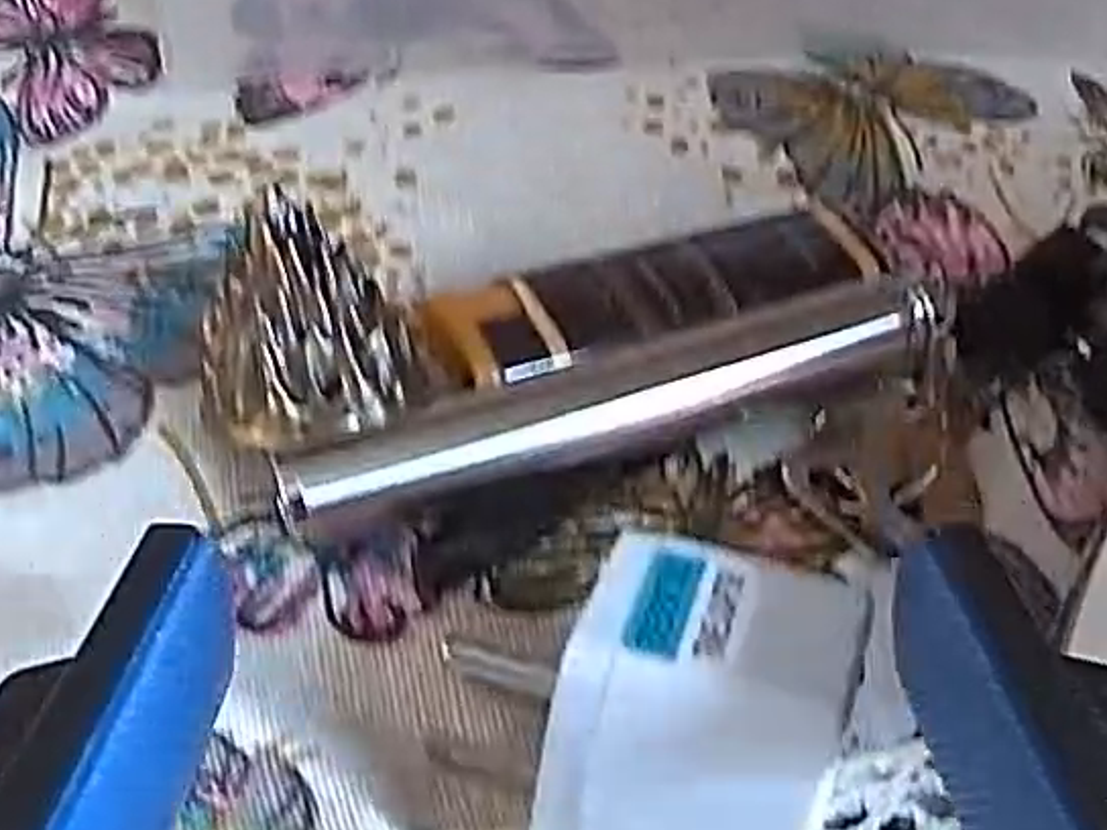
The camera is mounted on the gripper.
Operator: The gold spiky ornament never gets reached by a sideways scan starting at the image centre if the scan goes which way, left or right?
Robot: right
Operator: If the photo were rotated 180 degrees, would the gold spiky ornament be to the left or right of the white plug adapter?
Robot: right
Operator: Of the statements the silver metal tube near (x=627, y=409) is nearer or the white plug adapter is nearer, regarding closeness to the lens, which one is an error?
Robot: the silver metal tube is nearer
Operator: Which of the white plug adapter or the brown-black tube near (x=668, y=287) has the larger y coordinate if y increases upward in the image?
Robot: the brown-black tube
